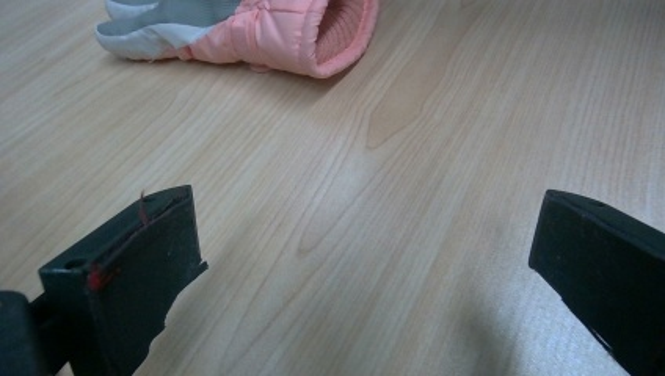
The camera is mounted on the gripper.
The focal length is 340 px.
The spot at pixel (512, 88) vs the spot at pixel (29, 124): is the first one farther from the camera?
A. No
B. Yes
A
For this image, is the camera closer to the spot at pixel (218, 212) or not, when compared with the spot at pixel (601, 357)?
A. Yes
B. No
B
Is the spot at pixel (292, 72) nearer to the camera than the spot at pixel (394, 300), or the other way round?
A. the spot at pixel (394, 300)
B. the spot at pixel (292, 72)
A
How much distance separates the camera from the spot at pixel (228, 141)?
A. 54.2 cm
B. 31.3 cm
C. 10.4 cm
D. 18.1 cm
D
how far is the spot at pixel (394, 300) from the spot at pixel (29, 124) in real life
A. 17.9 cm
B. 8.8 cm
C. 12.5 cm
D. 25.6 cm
D
